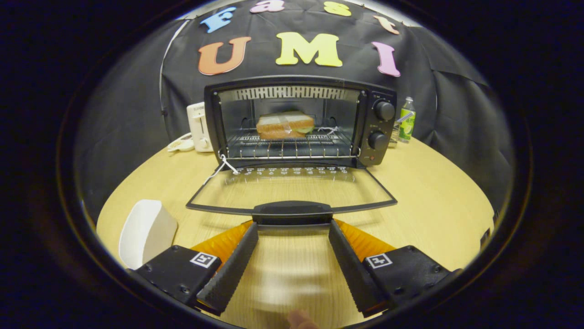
The green bottle at (408, 123) and the spot at (315, 190) differ in depth, and the closer of them is the spot at (315, 190).
The black plastic door handle at (292, 211) and the white toaster at (199, 125) sit about 13.9 inches from each other.
Looking through the camera, the white toaster at (199, 125) is about 12.5 inches away.
The Euclidean distance from the spot at (416, 205) to the green bottle at (408, 123) measures 16.1 inches.
